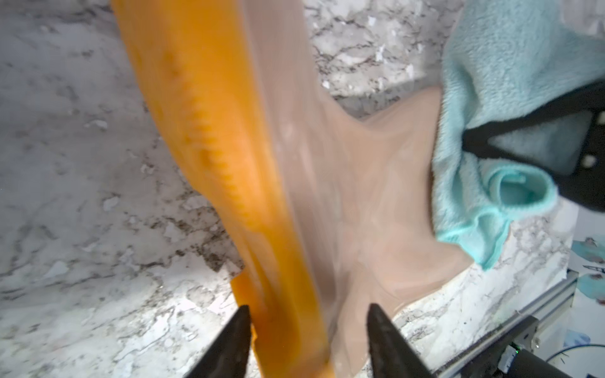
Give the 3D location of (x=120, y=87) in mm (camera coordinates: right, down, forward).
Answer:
(-82, -44, 94)

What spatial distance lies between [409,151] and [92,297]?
19.6 centimetres

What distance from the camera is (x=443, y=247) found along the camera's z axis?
0.638ft

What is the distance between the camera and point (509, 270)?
0.30 meters

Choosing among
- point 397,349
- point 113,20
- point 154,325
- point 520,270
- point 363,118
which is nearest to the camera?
point 397,349

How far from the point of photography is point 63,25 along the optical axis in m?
0.08

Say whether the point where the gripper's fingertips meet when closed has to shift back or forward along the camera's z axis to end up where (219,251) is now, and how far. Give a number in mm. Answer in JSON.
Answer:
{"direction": "forward", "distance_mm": 27}

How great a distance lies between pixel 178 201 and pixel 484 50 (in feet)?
0.67

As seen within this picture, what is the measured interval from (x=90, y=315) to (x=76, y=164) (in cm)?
6.7

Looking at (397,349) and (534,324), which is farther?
(534,324)

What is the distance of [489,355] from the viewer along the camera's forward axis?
0.29 metres

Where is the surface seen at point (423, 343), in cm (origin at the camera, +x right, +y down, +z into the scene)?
(12.8, 15.3, 23.0)

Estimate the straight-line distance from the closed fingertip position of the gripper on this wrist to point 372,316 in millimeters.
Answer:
30

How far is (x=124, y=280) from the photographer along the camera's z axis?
105mm

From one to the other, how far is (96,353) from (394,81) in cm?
23.4

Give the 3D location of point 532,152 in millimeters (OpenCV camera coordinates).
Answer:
(160, -27, 149)

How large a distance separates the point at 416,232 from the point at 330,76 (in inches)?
4.93

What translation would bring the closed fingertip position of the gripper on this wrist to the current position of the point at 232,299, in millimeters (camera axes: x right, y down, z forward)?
(-44, 10, 34)

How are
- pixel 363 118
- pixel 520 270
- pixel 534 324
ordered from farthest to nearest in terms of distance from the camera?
pixel 534 324 → pixel 520 270 → pixel 363 118

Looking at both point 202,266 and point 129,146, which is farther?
point 202,266

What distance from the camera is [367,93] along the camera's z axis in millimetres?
149

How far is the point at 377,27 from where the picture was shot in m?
0.15

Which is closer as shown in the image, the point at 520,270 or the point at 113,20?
the point at 113,20

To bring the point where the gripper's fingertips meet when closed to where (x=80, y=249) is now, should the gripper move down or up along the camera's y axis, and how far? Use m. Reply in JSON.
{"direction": "up", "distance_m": 0.026}

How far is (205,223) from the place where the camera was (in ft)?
0.38

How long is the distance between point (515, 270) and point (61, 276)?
0.48m

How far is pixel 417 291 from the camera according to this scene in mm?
192
